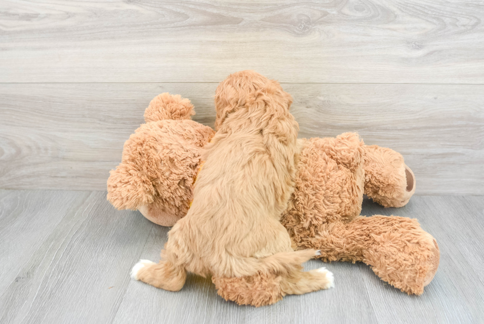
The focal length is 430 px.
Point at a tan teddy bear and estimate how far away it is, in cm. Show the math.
Position in the image: (307, 207)
Endpoints: (122, 152), (433, 239)
Apparent size = √((433 - 122)² + (239 - 152)²) = 323 px
Real size ≈ 52.0 cm
Depth = focal length × real size / apparent size = 430 × 52.0 / 323 = 69.2 cm
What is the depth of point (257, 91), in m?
0.621
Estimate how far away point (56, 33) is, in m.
0.767
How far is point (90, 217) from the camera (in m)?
0.823
